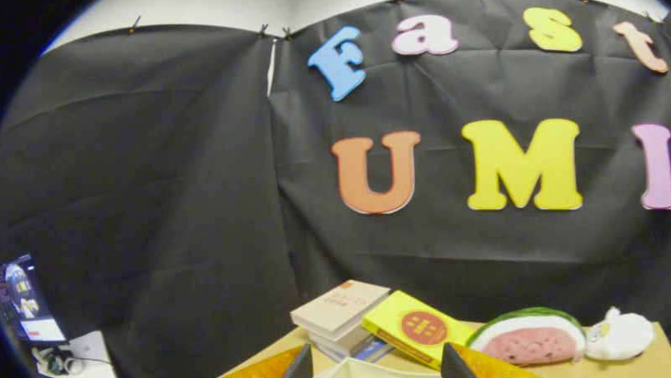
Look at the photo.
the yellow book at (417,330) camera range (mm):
516
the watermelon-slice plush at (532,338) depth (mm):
356
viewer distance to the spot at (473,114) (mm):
735
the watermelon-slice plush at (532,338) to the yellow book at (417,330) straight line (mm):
272
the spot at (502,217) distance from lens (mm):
681
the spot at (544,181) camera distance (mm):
606
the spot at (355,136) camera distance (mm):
980
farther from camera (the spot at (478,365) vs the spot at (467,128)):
spot at (467,128)
